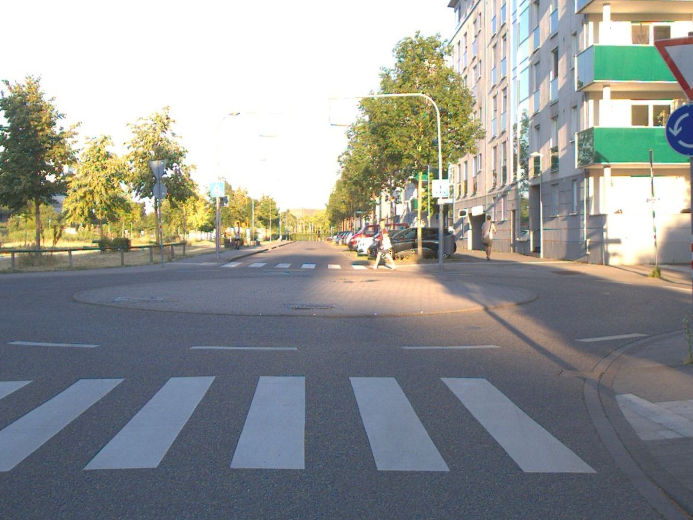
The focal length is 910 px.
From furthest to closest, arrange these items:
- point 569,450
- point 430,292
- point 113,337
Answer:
point 430,292
point 113,337
point 569,450

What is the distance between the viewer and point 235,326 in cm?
1519

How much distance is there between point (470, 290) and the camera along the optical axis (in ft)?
73.6

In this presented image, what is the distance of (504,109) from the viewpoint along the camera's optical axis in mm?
51210

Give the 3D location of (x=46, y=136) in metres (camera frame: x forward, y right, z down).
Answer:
(32.74, -10.79, -4.25)

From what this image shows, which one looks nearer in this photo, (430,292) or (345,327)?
(345,327)

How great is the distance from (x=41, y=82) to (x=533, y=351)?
26334mm

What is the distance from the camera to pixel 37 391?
9.51 metres

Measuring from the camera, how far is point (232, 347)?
41.6ft

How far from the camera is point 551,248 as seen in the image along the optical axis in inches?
1608

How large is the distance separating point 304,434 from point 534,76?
38.9 metres

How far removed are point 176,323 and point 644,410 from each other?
917 centimetres

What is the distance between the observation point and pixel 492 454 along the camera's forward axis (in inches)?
265

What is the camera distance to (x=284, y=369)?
10.6m

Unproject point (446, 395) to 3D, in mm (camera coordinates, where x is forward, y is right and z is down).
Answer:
(9111, 998, 1283)

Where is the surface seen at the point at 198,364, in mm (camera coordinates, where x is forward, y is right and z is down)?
(11122, -1804, 1212)

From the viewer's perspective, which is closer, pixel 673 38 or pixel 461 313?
pixel 673 38

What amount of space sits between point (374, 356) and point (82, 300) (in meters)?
9.85

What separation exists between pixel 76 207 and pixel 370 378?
44.5 meters

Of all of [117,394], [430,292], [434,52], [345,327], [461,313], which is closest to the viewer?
[117,394]

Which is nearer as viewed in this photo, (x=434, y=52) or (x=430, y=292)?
(x=430, y=292)

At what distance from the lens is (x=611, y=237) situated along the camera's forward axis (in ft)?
109

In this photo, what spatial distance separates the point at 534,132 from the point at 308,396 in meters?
36.7
